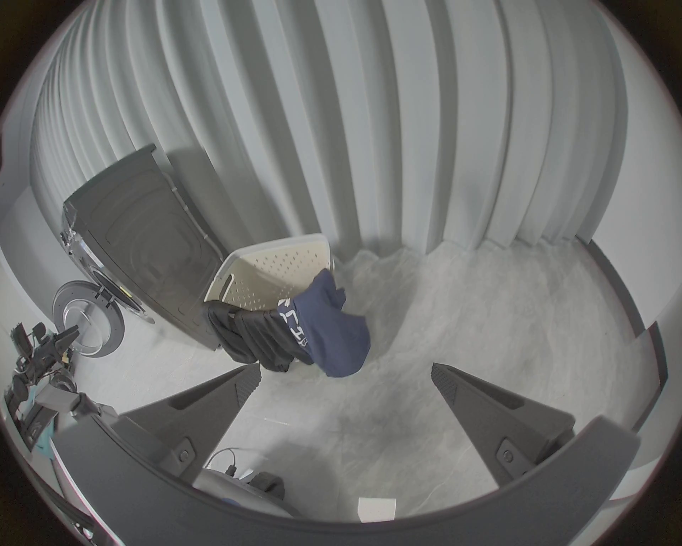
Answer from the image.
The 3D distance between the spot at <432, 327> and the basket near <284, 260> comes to 597 mm.
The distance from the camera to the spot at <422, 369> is 546 mm.
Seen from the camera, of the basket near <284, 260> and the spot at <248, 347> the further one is the basket near <284, 260>.
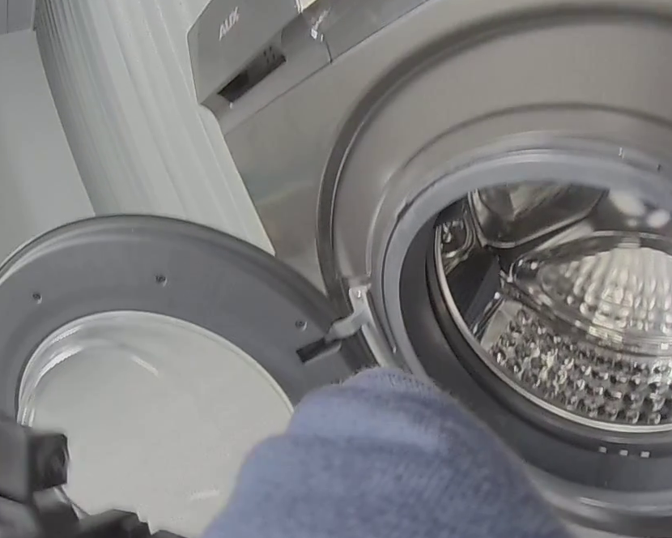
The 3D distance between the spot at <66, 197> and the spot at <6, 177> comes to 598 mm.
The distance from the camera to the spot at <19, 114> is 3327 mm.
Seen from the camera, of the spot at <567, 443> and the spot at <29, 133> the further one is the spot at <29, 133>.
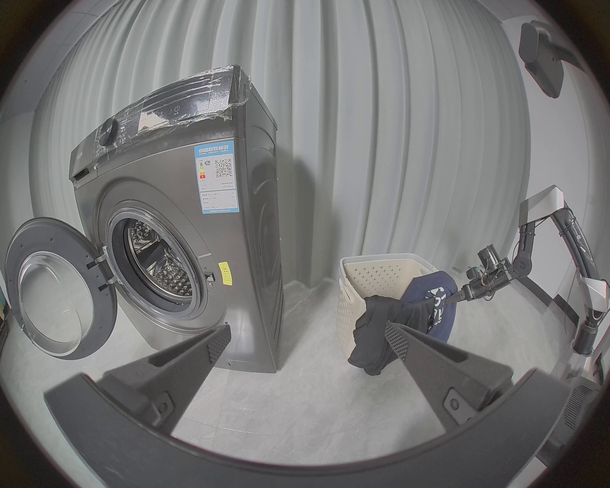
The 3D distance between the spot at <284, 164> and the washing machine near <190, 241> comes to 581 mm.
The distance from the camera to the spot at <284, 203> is 792 mm.
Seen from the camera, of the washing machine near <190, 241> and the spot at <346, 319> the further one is the spot at <346, 319>.
